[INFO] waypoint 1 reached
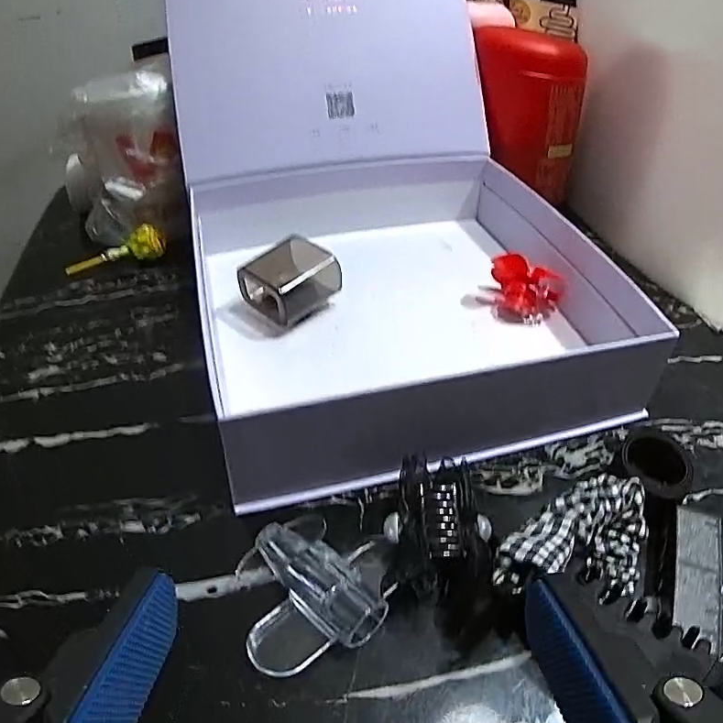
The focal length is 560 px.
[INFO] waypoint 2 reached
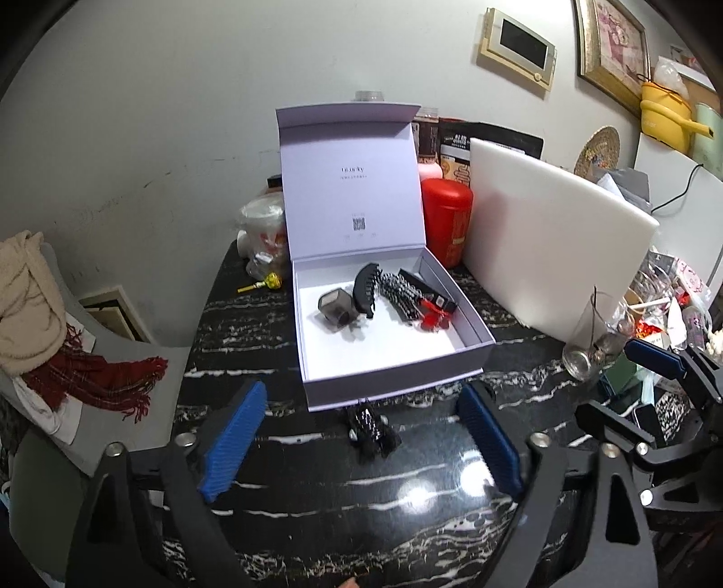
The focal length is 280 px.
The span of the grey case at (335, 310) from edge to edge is 5cm.
